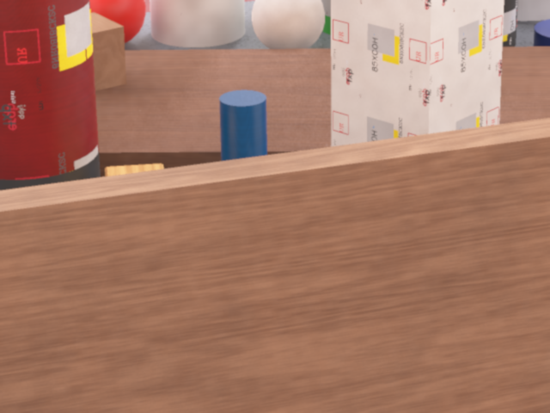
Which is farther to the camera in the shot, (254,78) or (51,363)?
(254,78)

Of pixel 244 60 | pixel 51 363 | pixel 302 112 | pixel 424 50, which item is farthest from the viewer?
pixel 244 60

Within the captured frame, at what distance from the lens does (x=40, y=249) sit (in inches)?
26.23

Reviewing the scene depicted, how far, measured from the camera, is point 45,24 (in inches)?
39.62

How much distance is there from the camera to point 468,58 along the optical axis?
1.012m

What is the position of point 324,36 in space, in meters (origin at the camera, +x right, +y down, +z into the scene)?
(0.040, -0.136, 1.407)

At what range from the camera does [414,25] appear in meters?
0.984

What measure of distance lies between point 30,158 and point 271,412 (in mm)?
357

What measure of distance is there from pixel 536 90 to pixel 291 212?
57.2 cm

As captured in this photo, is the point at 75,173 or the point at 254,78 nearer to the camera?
the point at 75,173

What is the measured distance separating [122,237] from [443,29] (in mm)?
364

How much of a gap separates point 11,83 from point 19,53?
18mm

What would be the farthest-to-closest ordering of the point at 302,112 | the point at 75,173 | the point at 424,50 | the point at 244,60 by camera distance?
1. the point at 244,60
2. the point at 302,112
3. the point at 75,173
4. the point at 424,50

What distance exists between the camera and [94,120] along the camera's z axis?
1062mm

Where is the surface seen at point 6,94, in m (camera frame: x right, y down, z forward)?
(-0.155, -0.065, 1.017)

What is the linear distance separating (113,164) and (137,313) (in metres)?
0.459

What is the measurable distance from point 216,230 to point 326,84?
575mm

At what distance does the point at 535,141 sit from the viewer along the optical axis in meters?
0.715

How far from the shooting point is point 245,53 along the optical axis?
1316 millimetres

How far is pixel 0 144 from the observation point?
3.378 feet

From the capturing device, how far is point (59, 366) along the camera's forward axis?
688 millimetres

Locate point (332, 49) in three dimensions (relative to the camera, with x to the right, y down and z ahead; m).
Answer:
(0.034, -0.092, 1.032)
